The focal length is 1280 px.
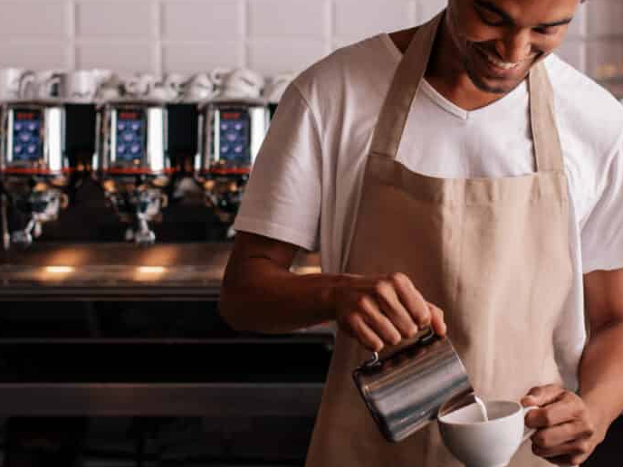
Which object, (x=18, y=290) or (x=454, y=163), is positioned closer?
(x=454, y=163)

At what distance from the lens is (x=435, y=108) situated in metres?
1.83

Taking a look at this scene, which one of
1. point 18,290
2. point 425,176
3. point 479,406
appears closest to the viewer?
point 479,406

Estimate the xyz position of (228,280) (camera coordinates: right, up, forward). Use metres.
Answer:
(-0.12, -0.07, 1.85)

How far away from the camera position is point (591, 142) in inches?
73.4

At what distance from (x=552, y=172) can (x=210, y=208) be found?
1.46 m

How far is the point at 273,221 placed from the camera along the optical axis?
1.79 metres

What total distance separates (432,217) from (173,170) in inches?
44.0

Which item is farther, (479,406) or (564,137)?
(564,137)

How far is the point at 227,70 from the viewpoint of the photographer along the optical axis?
10.6ft

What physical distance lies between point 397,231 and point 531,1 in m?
0.42

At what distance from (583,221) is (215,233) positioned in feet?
4.68

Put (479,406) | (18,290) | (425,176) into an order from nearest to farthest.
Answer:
(479,406) < (425,176) < (18,290)

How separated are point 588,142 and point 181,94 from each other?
1240mm

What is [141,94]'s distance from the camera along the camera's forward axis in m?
2.84

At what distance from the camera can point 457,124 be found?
1.84m

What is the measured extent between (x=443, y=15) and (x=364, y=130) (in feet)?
0.68

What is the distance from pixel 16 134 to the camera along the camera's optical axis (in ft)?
9.08

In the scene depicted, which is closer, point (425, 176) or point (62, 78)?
point (425, 176)

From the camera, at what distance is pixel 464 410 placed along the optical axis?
1.53 metres

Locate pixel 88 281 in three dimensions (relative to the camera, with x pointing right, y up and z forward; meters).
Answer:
(-0.47, -0.10, 2.70)

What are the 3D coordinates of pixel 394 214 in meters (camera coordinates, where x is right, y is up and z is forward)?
(0.12, 0.03, 1.83)

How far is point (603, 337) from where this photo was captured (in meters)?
1.86
